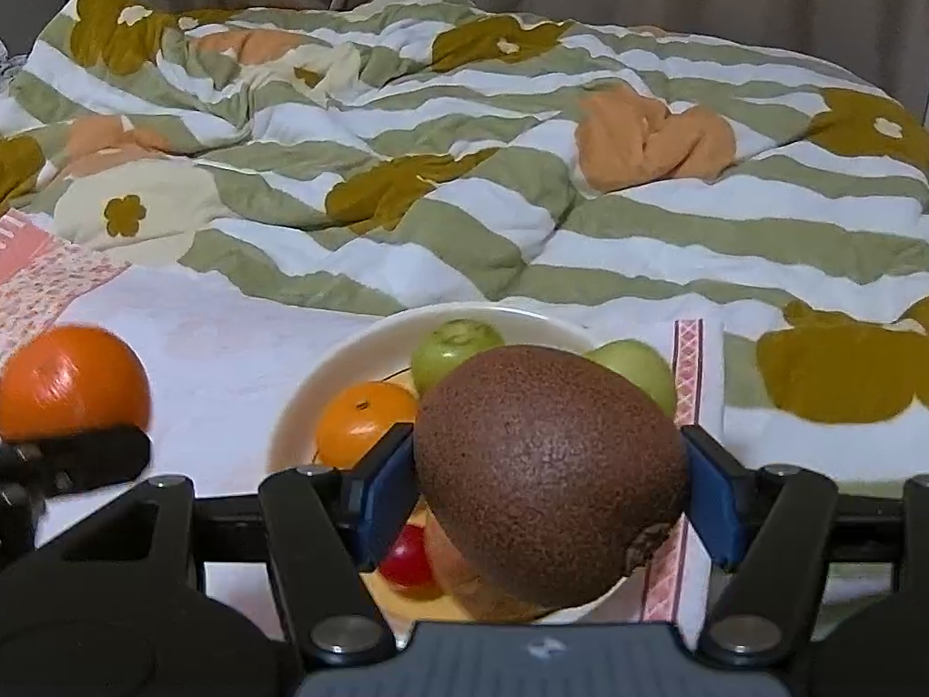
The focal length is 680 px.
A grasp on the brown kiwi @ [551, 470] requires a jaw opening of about 4.5 centimeters.
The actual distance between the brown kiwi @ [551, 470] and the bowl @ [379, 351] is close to 28.1 centimeters.
